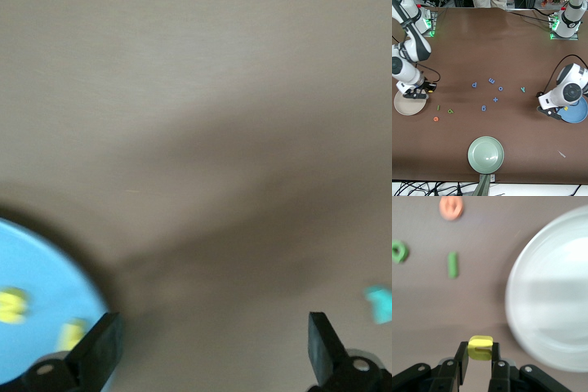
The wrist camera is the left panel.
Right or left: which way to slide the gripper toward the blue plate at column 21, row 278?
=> left
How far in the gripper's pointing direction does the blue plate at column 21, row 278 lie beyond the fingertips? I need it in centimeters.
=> 5.9 cm
